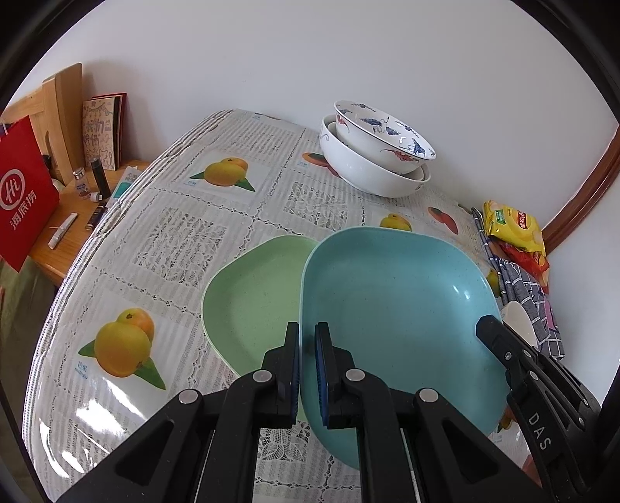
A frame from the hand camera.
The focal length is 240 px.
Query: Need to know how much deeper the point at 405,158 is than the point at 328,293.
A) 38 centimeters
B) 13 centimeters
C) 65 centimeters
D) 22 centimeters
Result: B
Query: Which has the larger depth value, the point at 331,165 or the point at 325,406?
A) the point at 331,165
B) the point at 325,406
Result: A
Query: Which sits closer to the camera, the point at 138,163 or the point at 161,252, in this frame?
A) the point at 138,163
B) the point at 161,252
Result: B
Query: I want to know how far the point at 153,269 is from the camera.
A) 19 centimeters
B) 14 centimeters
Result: A
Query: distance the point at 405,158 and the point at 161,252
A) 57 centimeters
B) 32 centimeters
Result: B
